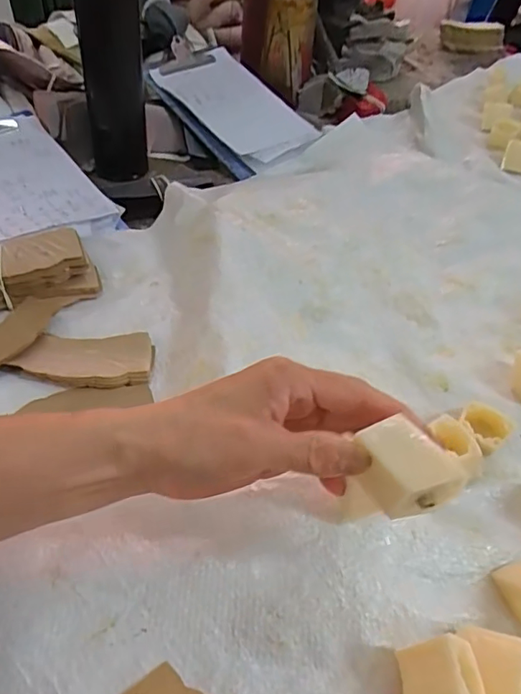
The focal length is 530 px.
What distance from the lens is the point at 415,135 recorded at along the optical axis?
0.78m

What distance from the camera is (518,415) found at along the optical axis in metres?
0.43

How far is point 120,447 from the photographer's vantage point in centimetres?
24.2

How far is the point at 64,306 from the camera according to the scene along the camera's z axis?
461mm

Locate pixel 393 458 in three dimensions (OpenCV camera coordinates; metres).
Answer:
(0.057, 0.049, 0.232)

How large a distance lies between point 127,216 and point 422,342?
0.32m

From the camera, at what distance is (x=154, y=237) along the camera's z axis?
0.55 meters

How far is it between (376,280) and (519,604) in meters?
0.30

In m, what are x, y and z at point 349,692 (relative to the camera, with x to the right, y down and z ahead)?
(0.046, 0.179, 0.266)

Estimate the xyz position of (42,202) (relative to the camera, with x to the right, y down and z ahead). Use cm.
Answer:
(-22.0, -14.4, 52.6)

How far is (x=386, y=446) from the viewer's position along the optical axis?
0.23m

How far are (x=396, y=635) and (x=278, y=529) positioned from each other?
0.09 meters

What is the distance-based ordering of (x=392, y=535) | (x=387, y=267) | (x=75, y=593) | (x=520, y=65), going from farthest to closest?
(x=520, y=65) → (x=387, y=267) → (x=392, y=535) → (x=75, y=593)

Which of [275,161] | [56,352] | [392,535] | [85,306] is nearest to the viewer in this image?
[392,535]

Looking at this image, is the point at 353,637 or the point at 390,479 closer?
the point at 390,479

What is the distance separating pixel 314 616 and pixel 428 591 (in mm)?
71

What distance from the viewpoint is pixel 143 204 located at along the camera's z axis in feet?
1.92

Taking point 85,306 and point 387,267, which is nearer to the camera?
point 85,306

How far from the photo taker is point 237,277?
442 millimetres

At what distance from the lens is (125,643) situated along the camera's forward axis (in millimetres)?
266

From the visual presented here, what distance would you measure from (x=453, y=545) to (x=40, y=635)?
0.24 meters

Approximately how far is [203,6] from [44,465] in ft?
2.57
